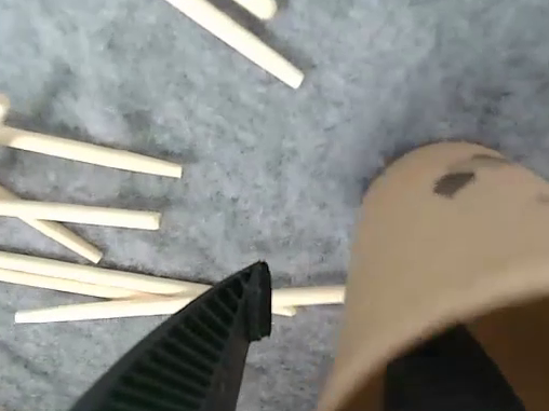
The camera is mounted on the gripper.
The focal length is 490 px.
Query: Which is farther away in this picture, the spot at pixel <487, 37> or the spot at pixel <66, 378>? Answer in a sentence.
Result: Ranking the spot at pixel <487, 37> and the spot at pixel <66, 378> by depth, the farther comes out as the spot at pixel <66, 378>.
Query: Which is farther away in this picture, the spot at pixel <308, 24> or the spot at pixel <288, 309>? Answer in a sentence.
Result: Ranking the spot at pixel <308, 24> and the spot at pixel <288, 309> by depth, the farther comes out as the spot at pixel <288, 309>.
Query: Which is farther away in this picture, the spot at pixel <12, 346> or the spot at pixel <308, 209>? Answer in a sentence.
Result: Ranking the spot at pixel <12, 346> and the spot at pixel <308, 209> by depth, the farther comes out as the spot at pixel <12, 346>.
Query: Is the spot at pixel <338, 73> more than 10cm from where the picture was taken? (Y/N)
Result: Y.
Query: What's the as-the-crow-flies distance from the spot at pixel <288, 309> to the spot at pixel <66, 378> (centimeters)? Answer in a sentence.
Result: The vector from the spot at pixel <288, 309> to the spot at pixel <66, 378> has a length of 11cm.
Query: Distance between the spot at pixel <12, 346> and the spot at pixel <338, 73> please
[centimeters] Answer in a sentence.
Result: Measured in 3D, the distance from the spot at pixel <12, 346> to the spot at pixel <338, 73> is 18cm.
